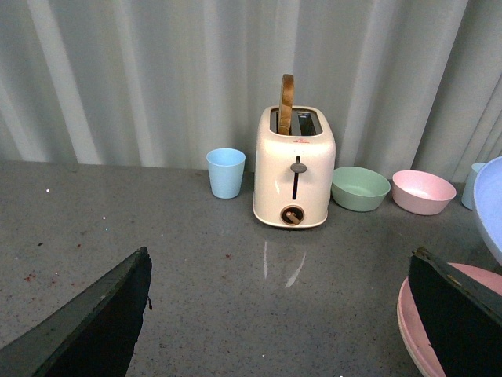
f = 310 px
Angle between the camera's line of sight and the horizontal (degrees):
30
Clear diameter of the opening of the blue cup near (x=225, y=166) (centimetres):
8
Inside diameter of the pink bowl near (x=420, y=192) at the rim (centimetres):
11
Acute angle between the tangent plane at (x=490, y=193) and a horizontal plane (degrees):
42
